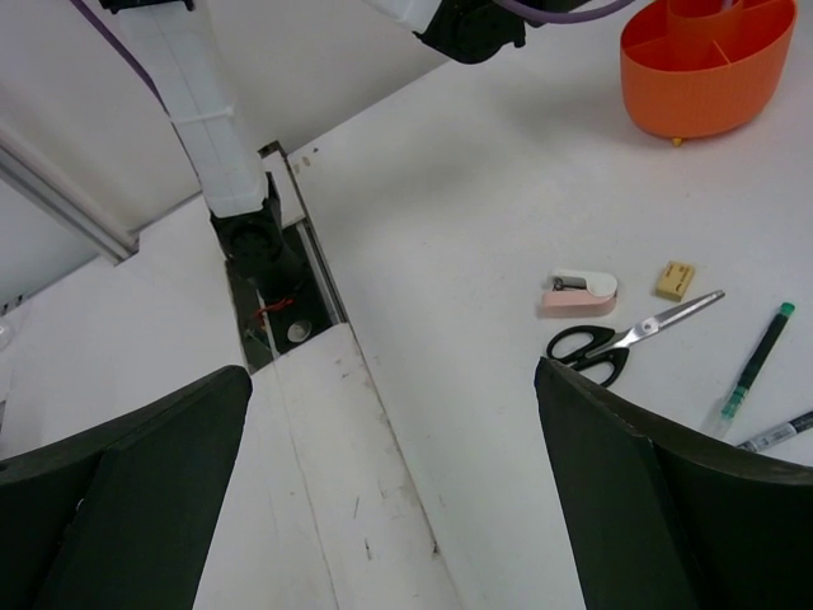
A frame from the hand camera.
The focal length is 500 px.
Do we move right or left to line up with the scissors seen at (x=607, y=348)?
right
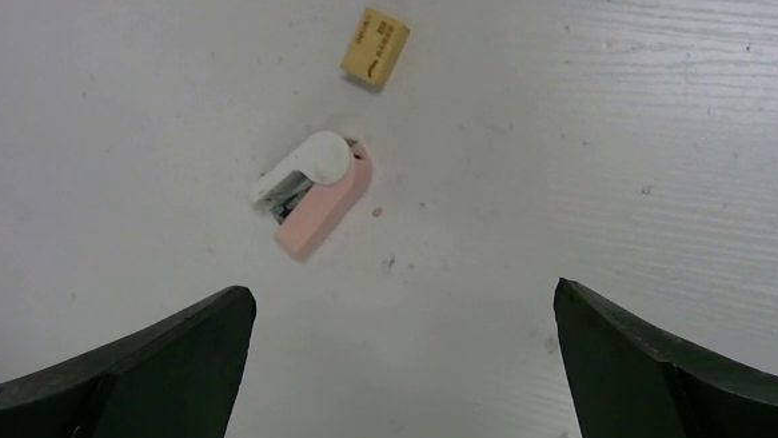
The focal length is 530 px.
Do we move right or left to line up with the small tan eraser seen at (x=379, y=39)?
left
